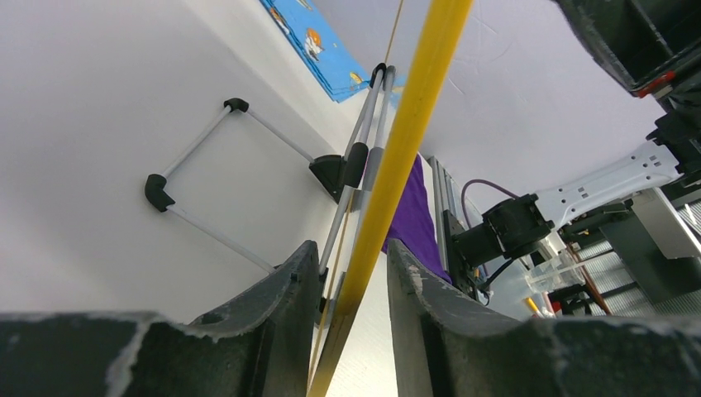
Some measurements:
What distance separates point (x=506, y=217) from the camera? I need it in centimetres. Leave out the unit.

54.8

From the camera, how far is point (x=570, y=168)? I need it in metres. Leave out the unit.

0.836

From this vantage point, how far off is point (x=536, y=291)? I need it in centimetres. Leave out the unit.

97.4

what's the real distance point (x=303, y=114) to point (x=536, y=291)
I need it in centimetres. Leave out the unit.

85.0

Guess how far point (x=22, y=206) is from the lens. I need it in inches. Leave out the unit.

6.6

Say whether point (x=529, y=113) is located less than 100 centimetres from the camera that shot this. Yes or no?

yes

